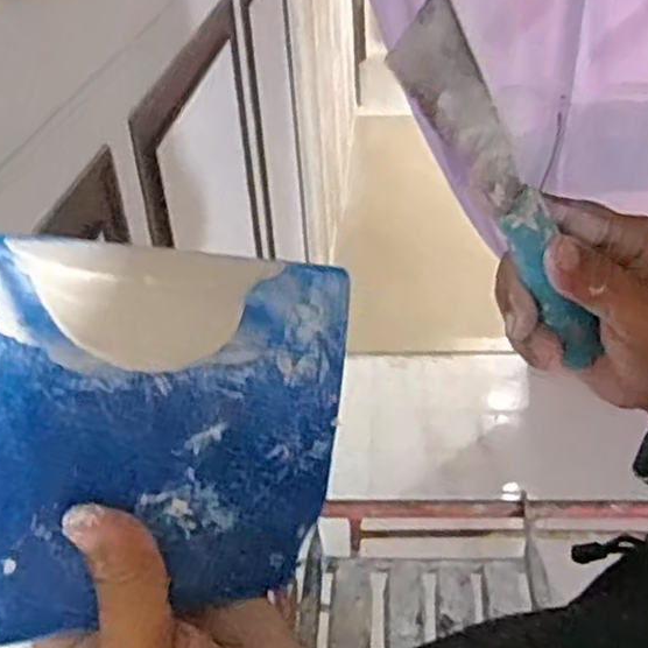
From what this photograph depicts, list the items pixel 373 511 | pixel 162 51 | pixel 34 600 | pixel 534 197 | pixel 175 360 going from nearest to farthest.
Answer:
pixel 34 600, pixel 175 360, pixel 534 197, pixel 162 51, pixel 373 511

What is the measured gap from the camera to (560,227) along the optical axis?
34.1 centimetres

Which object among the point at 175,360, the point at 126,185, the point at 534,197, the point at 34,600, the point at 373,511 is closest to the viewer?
the point at 34,600

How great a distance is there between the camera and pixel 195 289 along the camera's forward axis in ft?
0.973

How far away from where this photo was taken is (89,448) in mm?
269

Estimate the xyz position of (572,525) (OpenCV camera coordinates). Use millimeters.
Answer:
(555, 444, 1716)

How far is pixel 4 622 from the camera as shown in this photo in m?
0.253

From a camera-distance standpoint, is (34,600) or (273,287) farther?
(273,287)

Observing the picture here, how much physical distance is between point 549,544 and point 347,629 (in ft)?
1.689

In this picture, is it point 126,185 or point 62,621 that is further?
point 126,185

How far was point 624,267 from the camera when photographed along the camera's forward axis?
33.8 cm

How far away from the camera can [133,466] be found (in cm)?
27.7

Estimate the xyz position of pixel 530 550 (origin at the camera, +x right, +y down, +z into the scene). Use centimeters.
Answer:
(41.8, 45.3, 155.9)

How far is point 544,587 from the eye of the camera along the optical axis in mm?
1493

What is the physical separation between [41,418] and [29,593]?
5.4 cm

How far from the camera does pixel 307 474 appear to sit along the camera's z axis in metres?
0.317

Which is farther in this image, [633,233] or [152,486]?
[633,233]

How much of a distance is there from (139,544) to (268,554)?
6.4 centimetres

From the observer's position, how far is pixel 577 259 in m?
0.327

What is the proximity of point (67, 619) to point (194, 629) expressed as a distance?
0.041 metres

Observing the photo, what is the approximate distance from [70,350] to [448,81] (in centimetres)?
16.6

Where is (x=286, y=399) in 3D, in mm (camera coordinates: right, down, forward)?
(-14, 30, 316)

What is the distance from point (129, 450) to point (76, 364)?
0.035m
